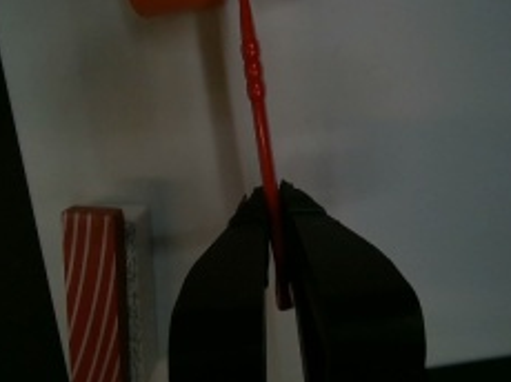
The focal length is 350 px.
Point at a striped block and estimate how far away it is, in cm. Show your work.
Position in the image: (92, 236)
Edges: (66, 312), (124, 309)
Span in the image = sqrt((124 - 66)^2 + (312 - 309)^2) = 58 px
Actual span: about 2.5 cm
Distance = focal length * actual span / span in the image = 350 * 2.5 / 58 = 15.1 cm
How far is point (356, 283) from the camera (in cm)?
8.0
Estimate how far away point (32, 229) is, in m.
0.18
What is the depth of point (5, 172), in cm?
17.5
